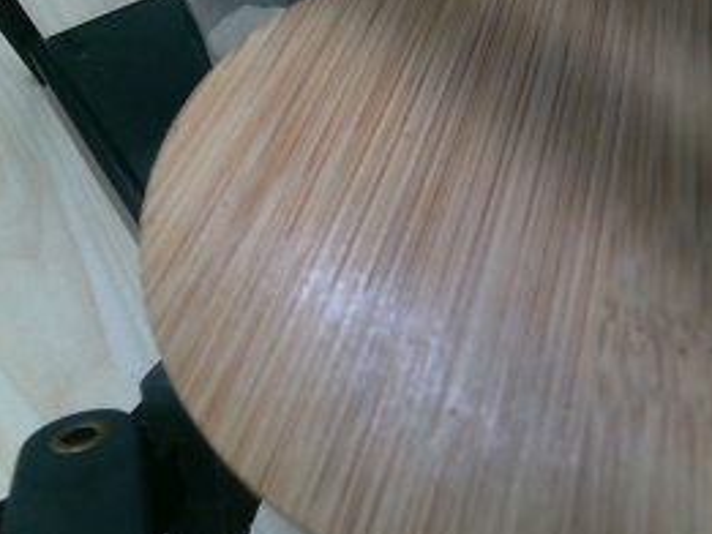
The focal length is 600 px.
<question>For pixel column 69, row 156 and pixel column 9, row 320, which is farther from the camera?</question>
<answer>pixel column 69, row 156</answer>
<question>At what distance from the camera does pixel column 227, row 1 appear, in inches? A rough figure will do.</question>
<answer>5</answer>
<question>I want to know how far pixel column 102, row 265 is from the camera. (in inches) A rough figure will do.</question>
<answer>7</answer>
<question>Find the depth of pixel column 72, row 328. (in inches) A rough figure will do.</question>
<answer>7</answer>
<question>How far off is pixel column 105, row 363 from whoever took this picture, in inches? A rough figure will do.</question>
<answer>7</answer>
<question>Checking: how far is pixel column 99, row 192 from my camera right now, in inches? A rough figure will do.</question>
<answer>8</answer>
